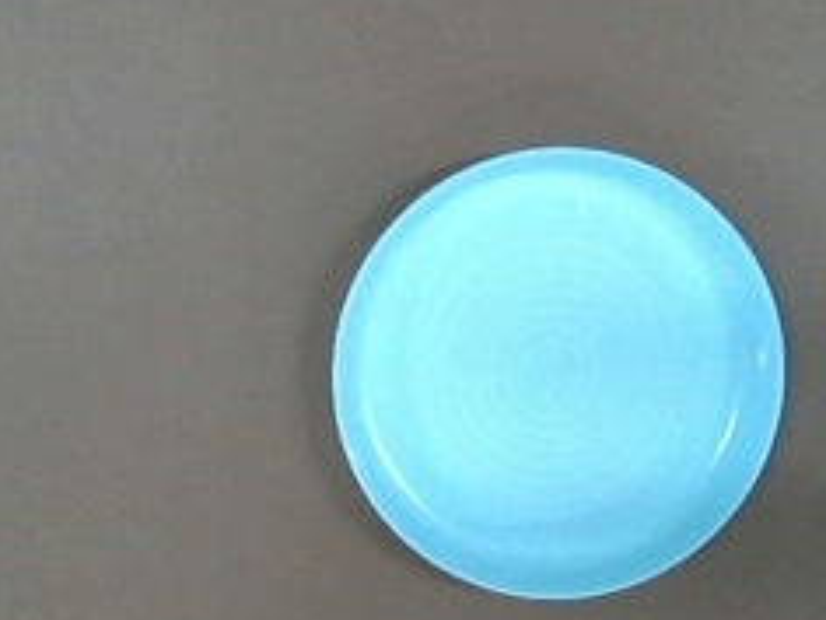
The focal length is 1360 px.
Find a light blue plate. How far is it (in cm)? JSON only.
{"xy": [561, 331], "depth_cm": 57.1}
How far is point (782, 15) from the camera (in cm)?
56.9
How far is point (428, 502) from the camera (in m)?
0.571
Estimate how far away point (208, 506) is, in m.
0.573
